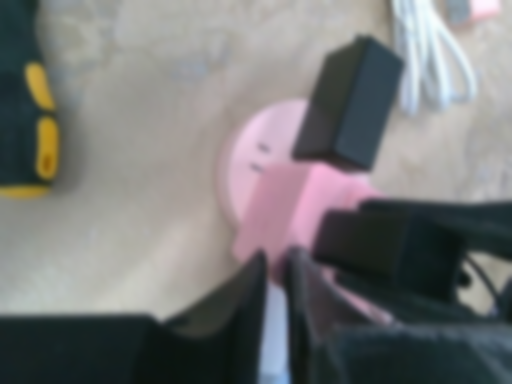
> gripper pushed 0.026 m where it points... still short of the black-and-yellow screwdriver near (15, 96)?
yes
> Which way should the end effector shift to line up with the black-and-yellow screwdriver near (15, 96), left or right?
left
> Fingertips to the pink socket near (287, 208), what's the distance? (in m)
0.02 m
